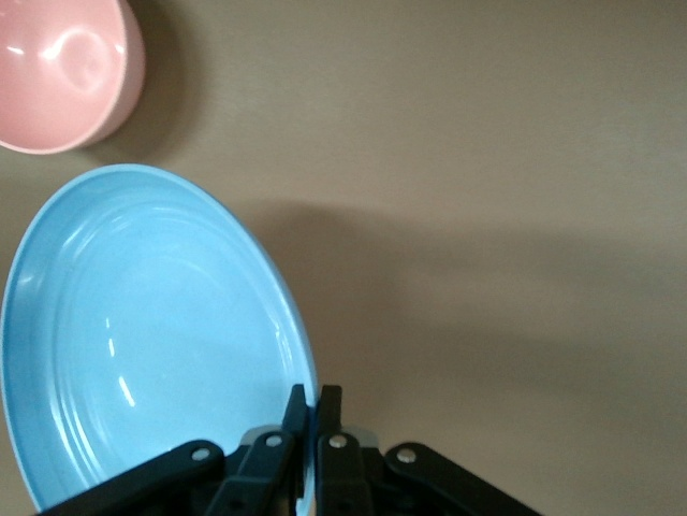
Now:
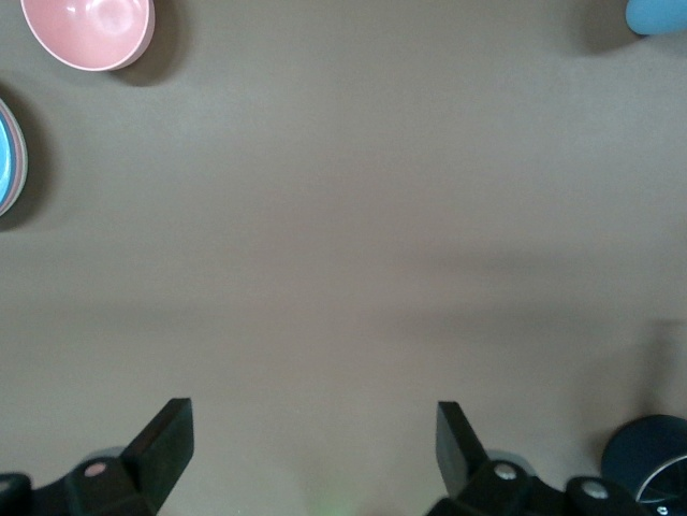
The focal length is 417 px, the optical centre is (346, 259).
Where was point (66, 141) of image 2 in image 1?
[4, 232]
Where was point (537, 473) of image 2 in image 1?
on the gripper
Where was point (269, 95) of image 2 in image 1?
[317, 207]
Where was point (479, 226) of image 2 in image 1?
[633, 455]
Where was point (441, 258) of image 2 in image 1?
[558, 491]
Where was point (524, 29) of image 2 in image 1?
out of view
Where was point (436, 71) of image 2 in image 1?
[606, 204]
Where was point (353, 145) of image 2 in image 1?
[443, 304]
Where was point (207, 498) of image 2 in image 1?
out of view
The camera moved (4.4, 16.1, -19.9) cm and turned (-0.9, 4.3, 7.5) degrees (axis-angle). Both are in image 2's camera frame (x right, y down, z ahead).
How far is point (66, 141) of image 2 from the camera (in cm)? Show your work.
Match in image 1: (4, 232)
Lens distortion: small
Corrected for the turn = (4, 232) rotated by (0.9, -4.3, -7.5) degrees = (-53, 273)
Parallax in y = 273 - 141 = 132 px
Pixels from centre = 273 - 259 = 14 px
Depth = (focal length * move down - pixels from centre * move ahead) / parallax = (417 * 16.1 - 14 * (-19.9)) / 132 = (6713.7 - (-278.6)) / 132 = 6992.3 / 132 = 53.0 cm
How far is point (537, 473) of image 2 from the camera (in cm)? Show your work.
Match in image 1: it moves with the camera, so can't triangulate
Depth ~ 62.7 cm
